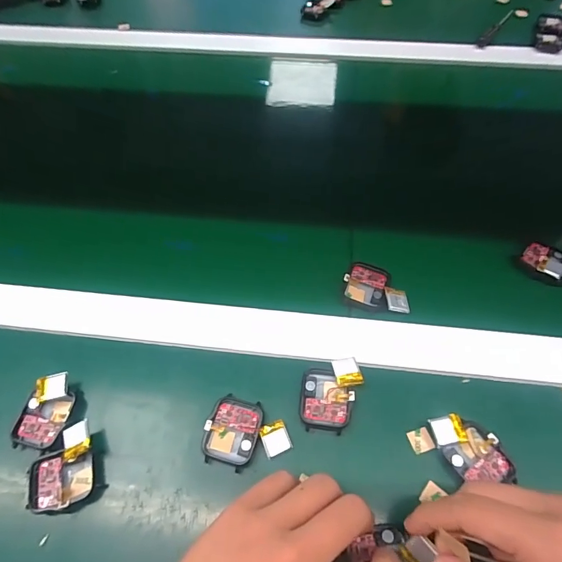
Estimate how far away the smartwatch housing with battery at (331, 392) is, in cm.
30.6
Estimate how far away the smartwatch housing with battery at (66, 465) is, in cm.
28.1
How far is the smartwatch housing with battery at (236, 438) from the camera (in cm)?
29.3
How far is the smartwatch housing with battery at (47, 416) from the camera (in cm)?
30.0
